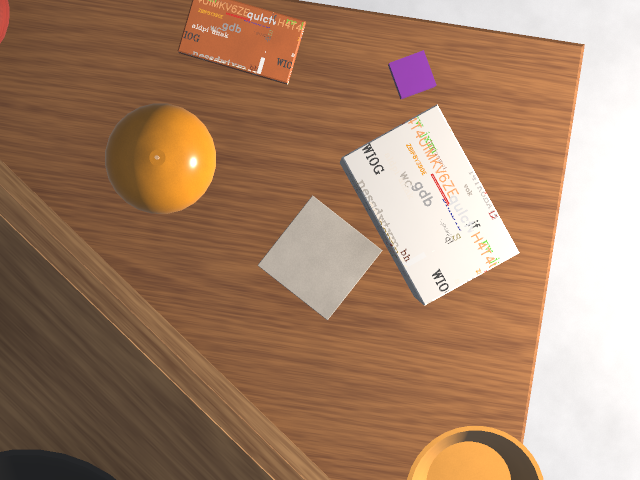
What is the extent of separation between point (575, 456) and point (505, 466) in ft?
2.504

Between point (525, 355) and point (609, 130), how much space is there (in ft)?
2.558

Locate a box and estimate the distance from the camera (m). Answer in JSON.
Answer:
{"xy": [242, 38], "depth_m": 1.699}

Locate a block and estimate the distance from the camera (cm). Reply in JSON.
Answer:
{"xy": [412, 74], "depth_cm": 169.8}

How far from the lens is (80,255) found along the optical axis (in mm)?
1717

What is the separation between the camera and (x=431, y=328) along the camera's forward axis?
1724 mm

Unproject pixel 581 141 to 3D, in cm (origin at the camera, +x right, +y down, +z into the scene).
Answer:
(25.0, -9.4, 247.0)

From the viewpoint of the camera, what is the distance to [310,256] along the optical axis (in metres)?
1.666

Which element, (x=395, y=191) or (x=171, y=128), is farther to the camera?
(x=171, y=128)

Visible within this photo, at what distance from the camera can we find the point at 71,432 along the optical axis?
4.630ft

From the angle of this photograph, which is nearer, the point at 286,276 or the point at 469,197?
the point at 469,197

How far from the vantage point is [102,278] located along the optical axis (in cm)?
171.8

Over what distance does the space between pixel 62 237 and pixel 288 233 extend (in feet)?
0.524

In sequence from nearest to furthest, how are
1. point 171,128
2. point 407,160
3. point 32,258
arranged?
1. point 32,258
2. point 407,160
3. point 171,128

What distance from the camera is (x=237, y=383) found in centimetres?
172.5

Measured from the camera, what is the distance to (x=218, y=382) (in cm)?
171.8

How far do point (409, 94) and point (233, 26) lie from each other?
124 millimetres

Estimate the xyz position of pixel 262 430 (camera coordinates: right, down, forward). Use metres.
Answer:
(-0.038, 0.127, 1.719)

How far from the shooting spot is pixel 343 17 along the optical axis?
67.81 inches
